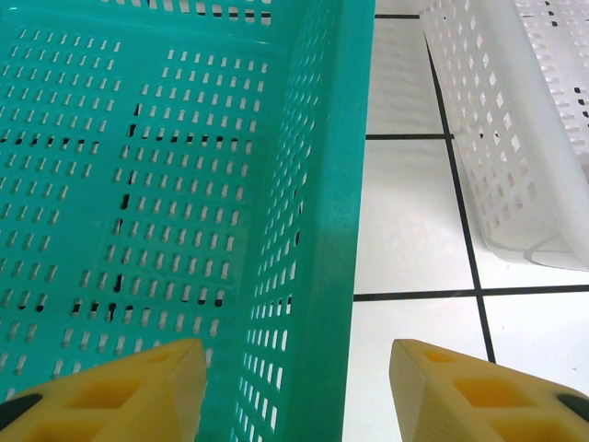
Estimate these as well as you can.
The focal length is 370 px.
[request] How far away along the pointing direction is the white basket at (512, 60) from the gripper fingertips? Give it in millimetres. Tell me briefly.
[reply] 65 mm more.
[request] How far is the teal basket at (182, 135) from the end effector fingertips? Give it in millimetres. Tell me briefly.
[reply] Looks like 168 mm.
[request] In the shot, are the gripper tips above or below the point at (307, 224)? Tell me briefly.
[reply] In the shot, the gripper tips are below the point at (307, 224).
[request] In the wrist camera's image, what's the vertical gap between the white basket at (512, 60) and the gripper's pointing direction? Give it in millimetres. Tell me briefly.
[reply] 67 mm up.
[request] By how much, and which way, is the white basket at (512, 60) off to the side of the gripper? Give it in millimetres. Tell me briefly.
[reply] 72 mm right, roughly.
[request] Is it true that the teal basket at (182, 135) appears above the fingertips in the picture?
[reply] Yes.
